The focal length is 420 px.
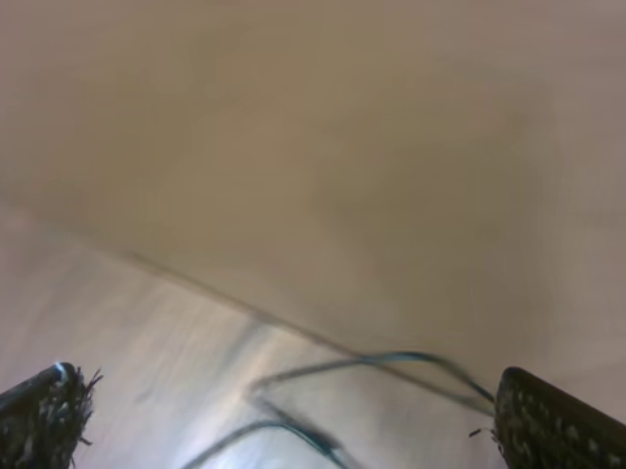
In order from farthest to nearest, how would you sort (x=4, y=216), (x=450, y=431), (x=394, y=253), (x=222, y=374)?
(x=4, y=216) → (x=222, y=374) → (x=450, y=431) → (x=394, y=253)

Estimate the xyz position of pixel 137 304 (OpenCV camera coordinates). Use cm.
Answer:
(-19.0, 7.5, 44.8)

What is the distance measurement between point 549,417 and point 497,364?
0.22 meters

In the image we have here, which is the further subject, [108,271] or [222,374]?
[108,271]

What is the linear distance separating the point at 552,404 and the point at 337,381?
350 millimetres

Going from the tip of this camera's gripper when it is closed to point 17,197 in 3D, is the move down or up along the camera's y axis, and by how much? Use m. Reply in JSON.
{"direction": "up", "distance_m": 0.075}

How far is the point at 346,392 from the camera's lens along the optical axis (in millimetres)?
405

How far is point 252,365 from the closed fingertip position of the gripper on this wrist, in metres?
0.34

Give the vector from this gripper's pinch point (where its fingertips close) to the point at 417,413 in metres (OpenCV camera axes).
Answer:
(0.101, 0.132, 0.301)

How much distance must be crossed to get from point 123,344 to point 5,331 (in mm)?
135

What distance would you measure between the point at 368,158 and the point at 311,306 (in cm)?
21.1

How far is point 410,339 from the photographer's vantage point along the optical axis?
312 millimetres

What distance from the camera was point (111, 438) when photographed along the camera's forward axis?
0.39 metres

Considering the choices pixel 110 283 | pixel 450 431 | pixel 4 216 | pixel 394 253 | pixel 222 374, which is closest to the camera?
pixel 394 253

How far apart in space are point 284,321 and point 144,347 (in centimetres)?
14.9

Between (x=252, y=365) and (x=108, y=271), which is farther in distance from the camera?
(x=108, y=271)

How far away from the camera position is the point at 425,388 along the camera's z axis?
1.328ft

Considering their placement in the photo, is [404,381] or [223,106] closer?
[223,106]

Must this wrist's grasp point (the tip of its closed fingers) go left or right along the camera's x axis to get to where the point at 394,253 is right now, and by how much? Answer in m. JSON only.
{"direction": "right", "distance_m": 0.042}

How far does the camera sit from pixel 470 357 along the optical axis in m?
0.30

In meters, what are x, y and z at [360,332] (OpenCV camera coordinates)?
(0.039, 0.081, 0.352)

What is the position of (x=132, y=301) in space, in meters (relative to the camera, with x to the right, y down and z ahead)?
(-0.196, 0.073, 0.450)

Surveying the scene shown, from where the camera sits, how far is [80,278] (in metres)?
0.46

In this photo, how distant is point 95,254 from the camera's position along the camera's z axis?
0.47 meters

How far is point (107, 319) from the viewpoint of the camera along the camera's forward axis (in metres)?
0.44

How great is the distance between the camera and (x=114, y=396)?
408mm
